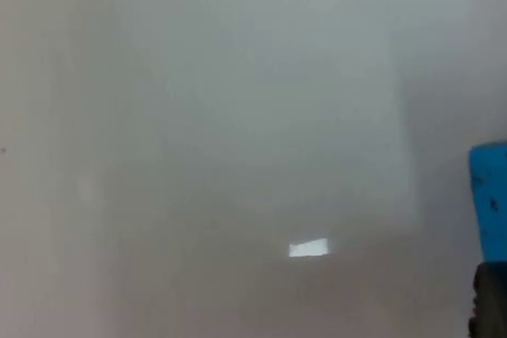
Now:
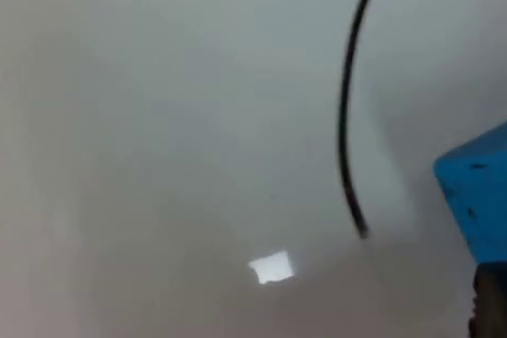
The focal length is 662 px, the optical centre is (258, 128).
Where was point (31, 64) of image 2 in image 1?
[401, 19]
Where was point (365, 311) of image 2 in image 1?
out of view
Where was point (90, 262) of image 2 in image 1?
[439, 198]
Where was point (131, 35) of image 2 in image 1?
[481, 2]
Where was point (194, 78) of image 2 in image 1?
out of view
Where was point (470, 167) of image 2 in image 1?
moved
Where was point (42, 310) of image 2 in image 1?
[400, 233]
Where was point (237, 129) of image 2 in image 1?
out of view
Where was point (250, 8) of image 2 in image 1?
out of view
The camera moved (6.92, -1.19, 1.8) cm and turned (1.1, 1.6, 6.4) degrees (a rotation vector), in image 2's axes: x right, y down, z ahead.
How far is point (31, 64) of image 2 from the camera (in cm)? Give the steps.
Match in image 1: (401, 19)
Lens distortion: small
Without the rotation = (401, 19) rotated by (-1.1, -1.6, -6.4) degrees = (369, 18)
Disparity in x = 369 - 31 = 338 px
Pixels from centre = 369 - 258 = 111 px
Depth = (focal length * move right - pixels from centre * move ahead) / disparity = (662 * 6.92 - 111 * 1.8) / 338 = (4581.04 - 199.8) / 338 = 4381.24 / 338 = 13.0 cm
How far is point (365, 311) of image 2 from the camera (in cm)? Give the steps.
Match in image 1: out of view, so can't triangulate
Estimated depth: about 13.9 cm
